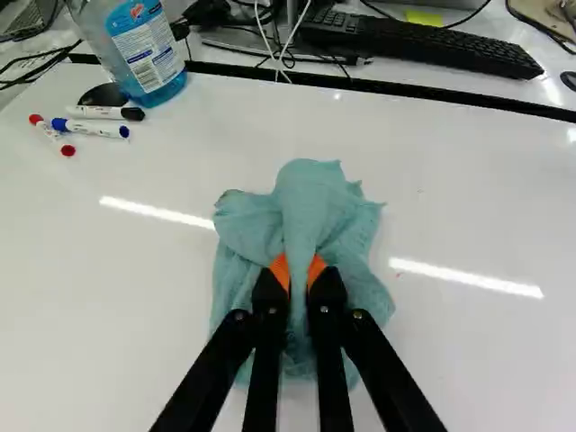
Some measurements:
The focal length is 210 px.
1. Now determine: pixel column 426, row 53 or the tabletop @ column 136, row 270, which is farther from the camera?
pixel column 426, row 53
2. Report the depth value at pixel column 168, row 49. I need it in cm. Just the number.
31.3
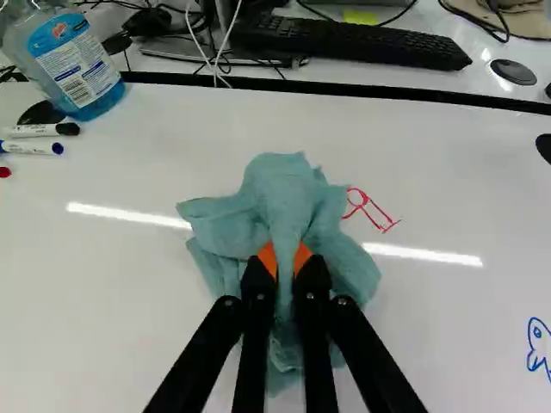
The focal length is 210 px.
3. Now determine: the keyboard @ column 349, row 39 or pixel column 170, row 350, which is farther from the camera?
keyboard @ column 349, row 39
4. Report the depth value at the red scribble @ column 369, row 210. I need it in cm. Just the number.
24.4
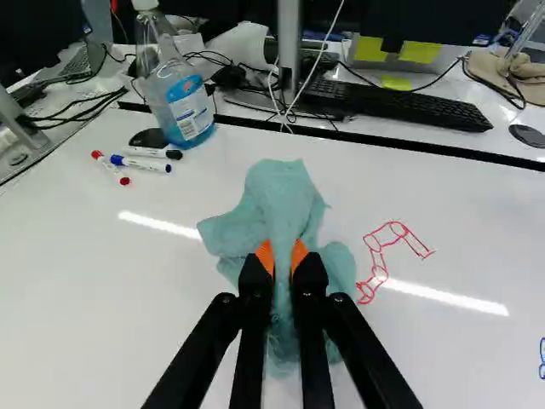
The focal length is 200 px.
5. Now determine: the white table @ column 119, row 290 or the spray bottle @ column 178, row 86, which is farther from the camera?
spray bottle
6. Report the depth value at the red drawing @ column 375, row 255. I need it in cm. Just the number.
29.0
